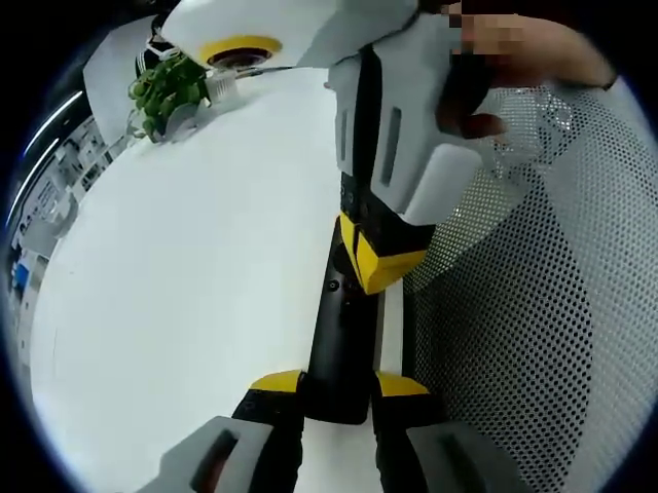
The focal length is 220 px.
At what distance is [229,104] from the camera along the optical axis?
1.415 ft

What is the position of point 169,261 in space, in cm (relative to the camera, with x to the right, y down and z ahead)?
(-17.8, -0.2, 17.4)

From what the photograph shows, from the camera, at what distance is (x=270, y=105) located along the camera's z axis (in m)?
0.42

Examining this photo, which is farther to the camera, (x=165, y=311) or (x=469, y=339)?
(x=165, y=311)

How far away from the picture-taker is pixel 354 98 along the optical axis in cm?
7.5

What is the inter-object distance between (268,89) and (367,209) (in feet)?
2.55

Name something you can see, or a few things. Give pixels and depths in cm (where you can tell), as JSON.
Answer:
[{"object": "perforated mat", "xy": [535, 308]}, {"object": "black remote control", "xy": [339, 329], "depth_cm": 13.0}, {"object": "potted plant", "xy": [165, 92]}, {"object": "white bench", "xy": [185, 267], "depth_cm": 16.9}]

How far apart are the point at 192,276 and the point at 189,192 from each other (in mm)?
147

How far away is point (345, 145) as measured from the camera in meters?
0.10

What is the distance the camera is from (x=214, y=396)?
0.11 metres

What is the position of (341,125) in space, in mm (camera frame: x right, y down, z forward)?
(1, -71, 96)

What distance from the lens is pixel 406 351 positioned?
13.7cm

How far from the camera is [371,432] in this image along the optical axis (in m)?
0.10

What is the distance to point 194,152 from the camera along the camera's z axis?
11.89 inches

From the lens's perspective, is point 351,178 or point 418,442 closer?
point 418,442

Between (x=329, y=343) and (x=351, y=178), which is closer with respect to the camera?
(x=351, y=178)

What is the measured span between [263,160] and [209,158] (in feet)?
0.39

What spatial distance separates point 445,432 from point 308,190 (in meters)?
0.23
